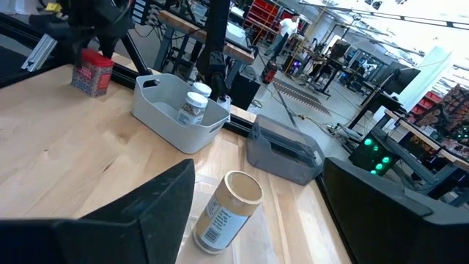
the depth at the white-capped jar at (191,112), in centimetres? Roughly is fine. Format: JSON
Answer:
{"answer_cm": 48}
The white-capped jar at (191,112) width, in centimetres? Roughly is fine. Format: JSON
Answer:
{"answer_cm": 5}
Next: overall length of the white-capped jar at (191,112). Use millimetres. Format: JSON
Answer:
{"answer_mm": 68}
